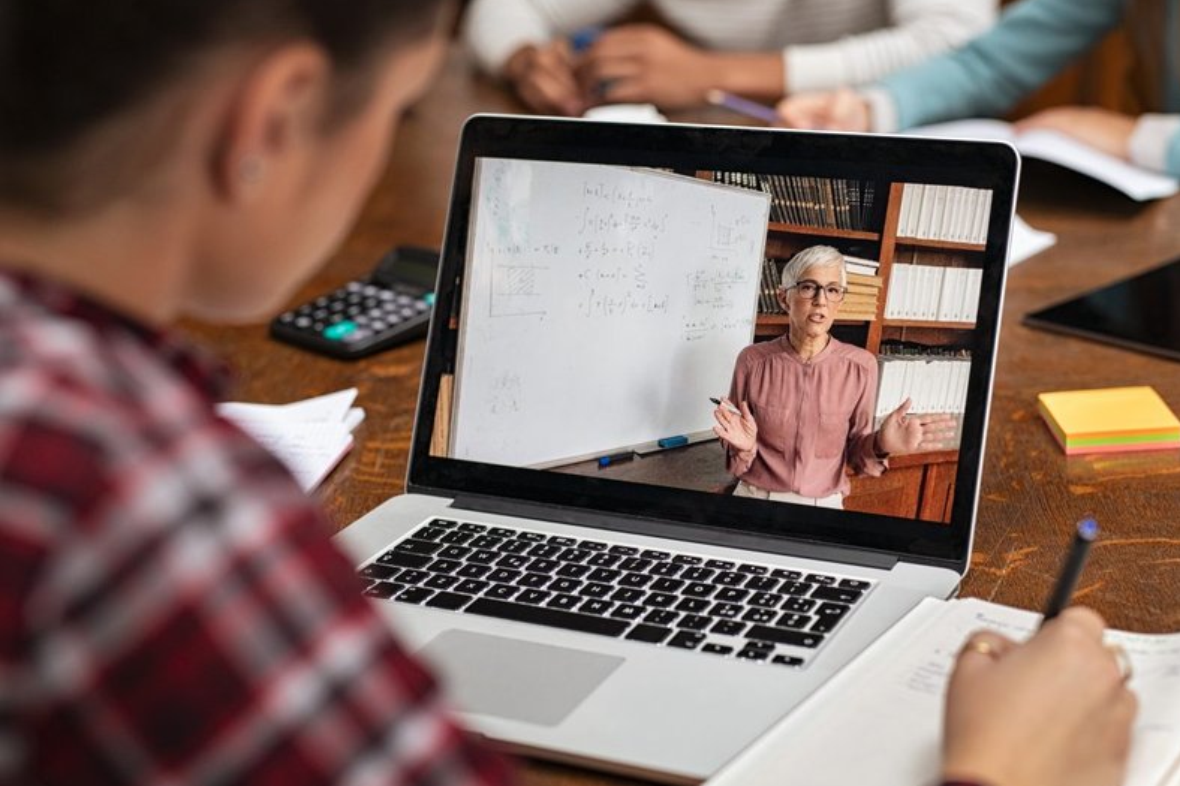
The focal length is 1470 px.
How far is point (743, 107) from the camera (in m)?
1.777
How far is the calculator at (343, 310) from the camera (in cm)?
114.2
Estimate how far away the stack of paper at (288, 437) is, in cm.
93.0
